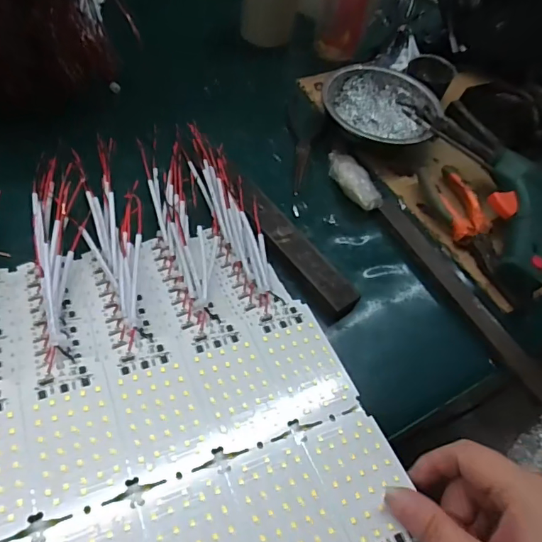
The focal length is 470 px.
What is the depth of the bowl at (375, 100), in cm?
50.5
